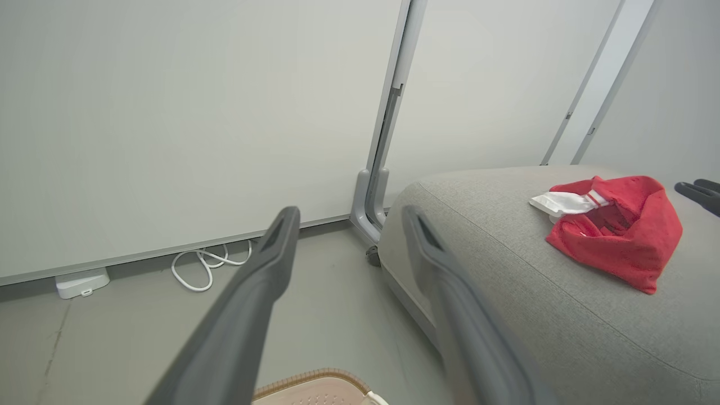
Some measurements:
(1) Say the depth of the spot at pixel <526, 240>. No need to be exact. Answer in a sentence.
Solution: The spot at pixel <526, 240> has a depth from the camera of 429 mm.
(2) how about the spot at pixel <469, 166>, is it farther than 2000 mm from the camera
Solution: no
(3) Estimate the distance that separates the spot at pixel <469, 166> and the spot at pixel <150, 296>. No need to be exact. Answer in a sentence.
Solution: The straight-line distance between the spot at pixel <469, 166> and the spot at pixel <150, 296> is 1133 mm.
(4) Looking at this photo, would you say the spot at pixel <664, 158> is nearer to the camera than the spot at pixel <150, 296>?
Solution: no
